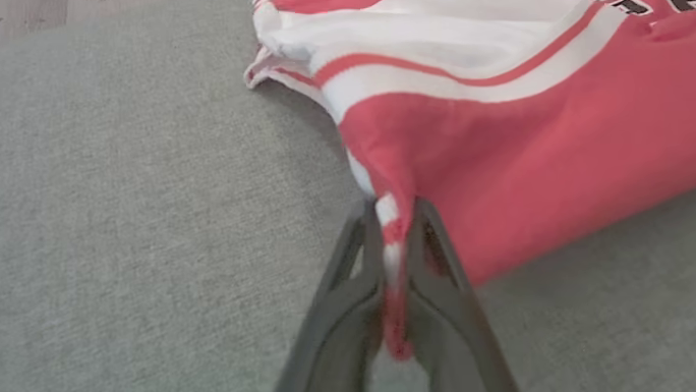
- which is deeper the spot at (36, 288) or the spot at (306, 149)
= spot at (306, 149)
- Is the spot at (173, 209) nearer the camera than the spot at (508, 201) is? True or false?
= false
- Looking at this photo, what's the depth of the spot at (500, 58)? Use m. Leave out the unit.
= 0.160
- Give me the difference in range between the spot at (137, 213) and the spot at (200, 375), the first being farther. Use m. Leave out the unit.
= 0.040
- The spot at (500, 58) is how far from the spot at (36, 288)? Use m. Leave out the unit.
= 0.165
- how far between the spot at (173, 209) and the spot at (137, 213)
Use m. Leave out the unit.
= 0.012
